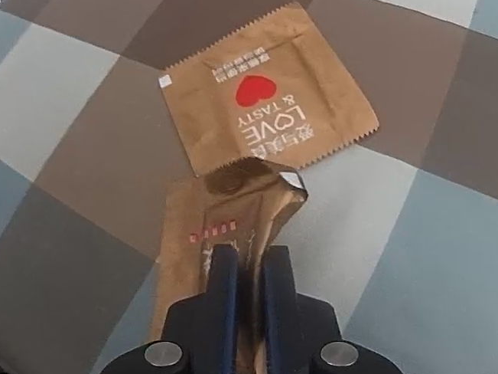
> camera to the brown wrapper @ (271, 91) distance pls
roughly 6.3 inches
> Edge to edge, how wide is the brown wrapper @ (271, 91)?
roughly 2.4 inches
